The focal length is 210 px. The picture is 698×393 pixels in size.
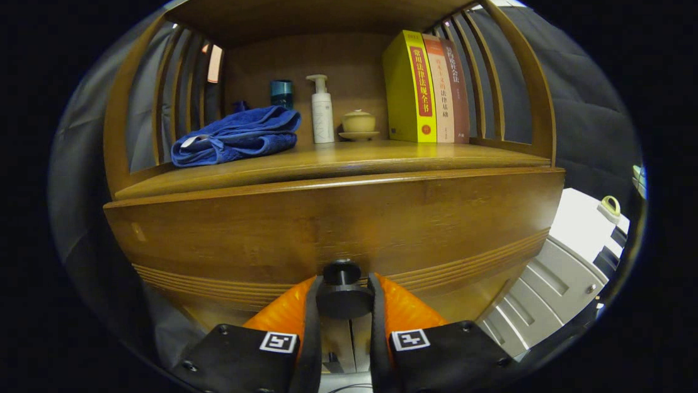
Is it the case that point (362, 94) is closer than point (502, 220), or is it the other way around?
point (502, 220)

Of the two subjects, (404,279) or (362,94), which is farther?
(362,94)

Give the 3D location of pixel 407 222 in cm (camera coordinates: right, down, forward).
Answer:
(4.2, 2.1, 14.4)

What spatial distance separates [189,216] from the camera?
0.125m

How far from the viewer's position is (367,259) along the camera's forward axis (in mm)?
151

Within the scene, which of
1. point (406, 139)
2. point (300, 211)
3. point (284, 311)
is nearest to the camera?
point (284, 311)

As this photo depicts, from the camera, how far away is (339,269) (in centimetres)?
14.5

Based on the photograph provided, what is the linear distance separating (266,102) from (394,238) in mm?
524

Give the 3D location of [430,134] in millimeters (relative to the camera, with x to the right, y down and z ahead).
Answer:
(163, -143, 373)

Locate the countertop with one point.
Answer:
(340, 161)

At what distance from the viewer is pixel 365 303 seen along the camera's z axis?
11.4cm

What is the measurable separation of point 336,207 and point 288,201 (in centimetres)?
3.1

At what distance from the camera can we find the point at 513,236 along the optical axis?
16.9cm

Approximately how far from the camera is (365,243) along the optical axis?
146 millimetres

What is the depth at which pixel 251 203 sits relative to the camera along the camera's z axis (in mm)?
125

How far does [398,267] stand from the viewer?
15.7 centimetres

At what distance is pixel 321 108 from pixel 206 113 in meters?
0.283

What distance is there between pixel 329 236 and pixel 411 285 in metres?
0.095
